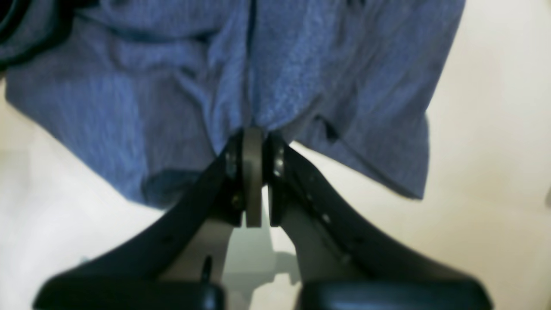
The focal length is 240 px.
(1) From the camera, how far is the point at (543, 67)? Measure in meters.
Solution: 0.203 meters
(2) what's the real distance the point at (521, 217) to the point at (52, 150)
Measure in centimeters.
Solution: 39.2 centimeters
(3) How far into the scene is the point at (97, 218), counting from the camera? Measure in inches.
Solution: 6.7 inches
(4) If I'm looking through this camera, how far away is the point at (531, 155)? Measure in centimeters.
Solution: 21.2 centimeters
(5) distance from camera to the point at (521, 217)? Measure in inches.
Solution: 8.5 inches
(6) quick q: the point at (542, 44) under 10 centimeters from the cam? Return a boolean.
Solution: False
